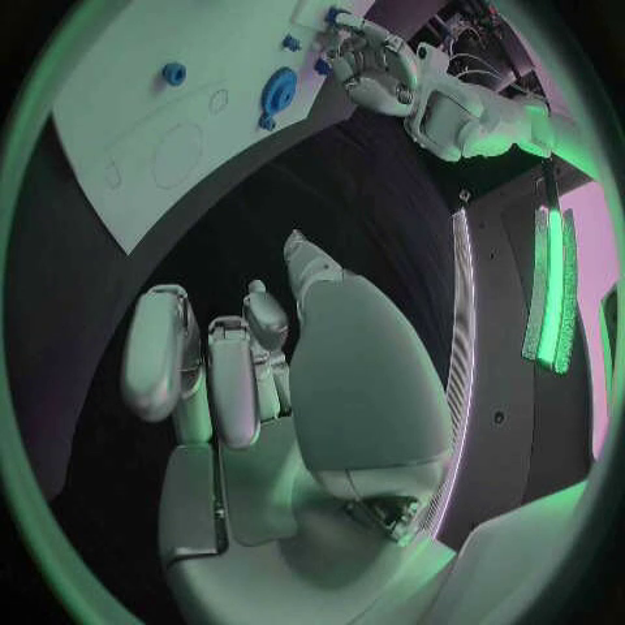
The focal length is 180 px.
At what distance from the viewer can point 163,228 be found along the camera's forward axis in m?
0.189

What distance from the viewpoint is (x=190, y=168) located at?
15.9 cm

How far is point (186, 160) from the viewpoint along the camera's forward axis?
144mm

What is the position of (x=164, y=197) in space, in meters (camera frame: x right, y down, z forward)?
(-0.169, -0.108, 0.149)

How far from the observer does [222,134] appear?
0.164 m

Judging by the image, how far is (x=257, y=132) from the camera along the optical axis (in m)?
0.221

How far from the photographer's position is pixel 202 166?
17.5cm

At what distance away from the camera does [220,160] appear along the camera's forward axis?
0.660ft

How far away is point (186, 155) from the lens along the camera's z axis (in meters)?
0.139

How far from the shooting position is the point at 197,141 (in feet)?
0.451
